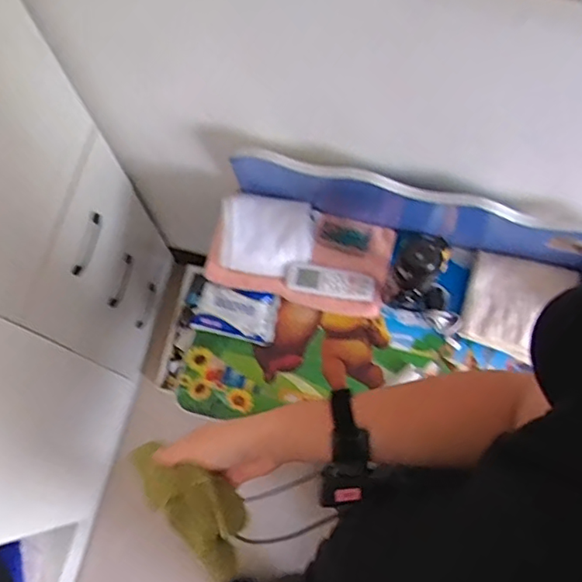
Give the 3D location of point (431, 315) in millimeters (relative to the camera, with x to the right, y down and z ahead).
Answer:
(258, 46, 1043)

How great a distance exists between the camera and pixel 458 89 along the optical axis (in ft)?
2.45

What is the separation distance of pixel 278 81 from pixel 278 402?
531 millimetres

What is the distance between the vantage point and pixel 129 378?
4.611 ft

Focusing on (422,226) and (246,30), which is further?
(422,226)

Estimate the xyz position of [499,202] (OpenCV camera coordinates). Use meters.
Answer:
(0.319, -0.133, 0.881)

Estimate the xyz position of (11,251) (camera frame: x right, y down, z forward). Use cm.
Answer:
(-40.6, -5.7, 83.9)

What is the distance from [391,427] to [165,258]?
1.11m

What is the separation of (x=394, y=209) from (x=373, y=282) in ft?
0.44

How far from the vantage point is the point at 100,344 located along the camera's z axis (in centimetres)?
124.5

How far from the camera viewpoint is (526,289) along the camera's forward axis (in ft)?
3.43

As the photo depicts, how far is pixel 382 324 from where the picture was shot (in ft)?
3.47

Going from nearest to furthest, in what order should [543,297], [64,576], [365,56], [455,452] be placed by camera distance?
[455,452]
[365,56]
[543,297]
[64,576]

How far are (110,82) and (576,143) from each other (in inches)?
27.36

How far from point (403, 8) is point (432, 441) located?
460mm

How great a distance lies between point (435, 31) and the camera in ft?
2.14

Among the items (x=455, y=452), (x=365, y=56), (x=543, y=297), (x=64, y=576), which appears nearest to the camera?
(x=455, y=452)

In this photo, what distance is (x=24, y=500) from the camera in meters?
1.15

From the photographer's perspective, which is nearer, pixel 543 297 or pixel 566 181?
pixel 566 181

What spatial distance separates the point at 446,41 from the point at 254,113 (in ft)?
1.11

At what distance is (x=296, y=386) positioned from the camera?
40.26 inches

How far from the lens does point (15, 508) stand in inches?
44.66

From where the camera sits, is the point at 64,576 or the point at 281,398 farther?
the point at 64,576
